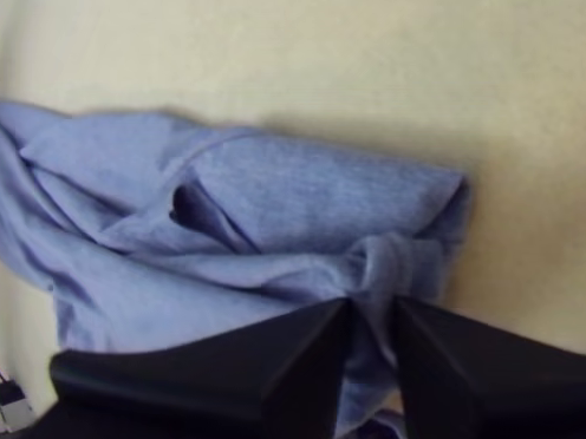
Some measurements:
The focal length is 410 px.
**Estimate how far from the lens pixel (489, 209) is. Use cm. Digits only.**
13.6

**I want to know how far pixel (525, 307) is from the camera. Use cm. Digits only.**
13.2

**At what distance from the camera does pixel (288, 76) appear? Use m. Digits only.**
0.177

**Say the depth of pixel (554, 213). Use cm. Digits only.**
12.2

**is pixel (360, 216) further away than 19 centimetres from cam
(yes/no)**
no

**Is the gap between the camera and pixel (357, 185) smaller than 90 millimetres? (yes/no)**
no

